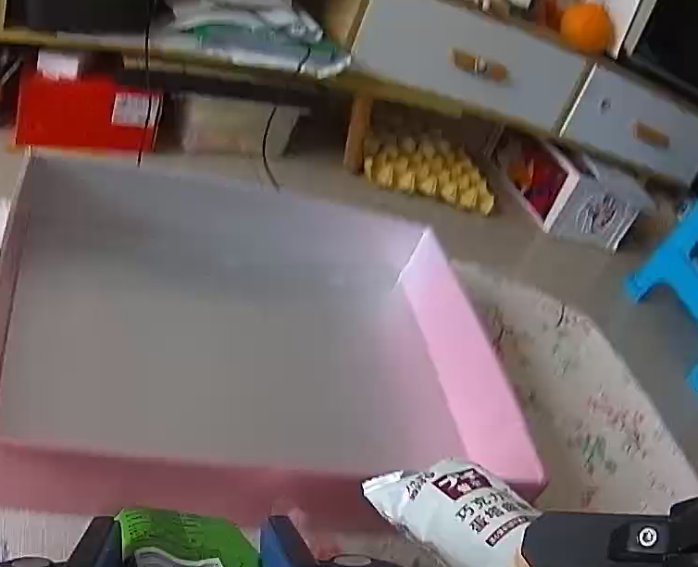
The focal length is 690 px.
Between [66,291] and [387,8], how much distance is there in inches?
33.92

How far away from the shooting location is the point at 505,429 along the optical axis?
33.7 cm

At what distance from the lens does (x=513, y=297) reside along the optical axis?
514mm

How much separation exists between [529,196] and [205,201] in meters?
1.209

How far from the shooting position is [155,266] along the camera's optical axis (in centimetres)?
37.0

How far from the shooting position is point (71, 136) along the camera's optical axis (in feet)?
3.296

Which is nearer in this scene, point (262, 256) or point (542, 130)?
point (262, 256)

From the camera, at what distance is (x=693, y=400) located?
1.218m

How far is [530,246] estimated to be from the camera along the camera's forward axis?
1.362 m

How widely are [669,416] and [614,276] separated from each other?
394 mm

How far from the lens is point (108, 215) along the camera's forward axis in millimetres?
374

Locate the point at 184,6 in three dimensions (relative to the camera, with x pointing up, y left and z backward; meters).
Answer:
(0.427, 0.227, -0.969)

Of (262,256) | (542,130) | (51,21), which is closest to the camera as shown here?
(262,256)

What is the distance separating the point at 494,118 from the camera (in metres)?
1.253

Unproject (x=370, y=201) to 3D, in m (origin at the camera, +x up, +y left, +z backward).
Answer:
(0.146, -0.041, -1.223)

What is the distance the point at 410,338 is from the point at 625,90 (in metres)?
1.095

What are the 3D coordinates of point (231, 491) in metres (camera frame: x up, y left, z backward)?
(-0.077, 0.042, -0.246)

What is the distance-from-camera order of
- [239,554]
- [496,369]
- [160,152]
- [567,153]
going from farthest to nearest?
[567,153], [160,152], [496,369], [239,554]

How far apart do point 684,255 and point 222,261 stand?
1.188m

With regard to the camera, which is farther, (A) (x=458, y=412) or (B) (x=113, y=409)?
(A) (x=458, y=412)

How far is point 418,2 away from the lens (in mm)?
1045

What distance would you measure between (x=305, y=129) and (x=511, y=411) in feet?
3.487

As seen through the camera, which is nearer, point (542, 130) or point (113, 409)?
point (113, 409)
